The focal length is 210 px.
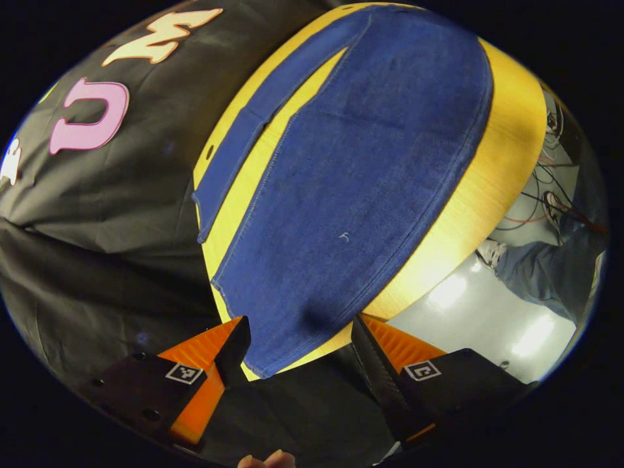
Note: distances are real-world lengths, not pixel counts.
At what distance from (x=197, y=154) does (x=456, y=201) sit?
66.4 centimetres

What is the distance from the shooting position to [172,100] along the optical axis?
0.342m

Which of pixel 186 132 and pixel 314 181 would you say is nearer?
pixel 314 181

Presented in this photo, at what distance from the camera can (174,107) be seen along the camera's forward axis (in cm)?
36.3

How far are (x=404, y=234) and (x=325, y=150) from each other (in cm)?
12.1

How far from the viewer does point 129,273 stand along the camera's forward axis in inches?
22.19

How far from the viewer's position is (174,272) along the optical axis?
0.713 metres

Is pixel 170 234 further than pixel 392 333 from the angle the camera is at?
Yes

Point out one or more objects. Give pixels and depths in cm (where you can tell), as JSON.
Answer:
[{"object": "jeans", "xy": [350, 195], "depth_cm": 16.0}, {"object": "yellow wooden table", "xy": [506, 169]}, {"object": "grey floor", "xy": [487, 312]}]

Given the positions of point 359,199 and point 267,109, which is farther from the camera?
point 267,109

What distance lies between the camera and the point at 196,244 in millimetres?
741

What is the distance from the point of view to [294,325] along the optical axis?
0.178m

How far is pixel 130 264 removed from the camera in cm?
58.6

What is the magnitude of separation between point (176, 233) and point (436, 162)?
0.805 m

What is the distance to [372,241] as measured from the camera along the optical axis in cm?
13.9

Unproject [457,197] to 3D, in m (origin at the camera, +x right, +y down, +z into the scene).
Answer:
(0.089, -0.026, 0.103)

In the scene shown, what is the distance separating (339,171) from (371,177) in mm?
34

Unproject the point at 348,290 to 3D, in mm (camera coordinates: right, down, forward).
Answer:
(27, 47, 146)
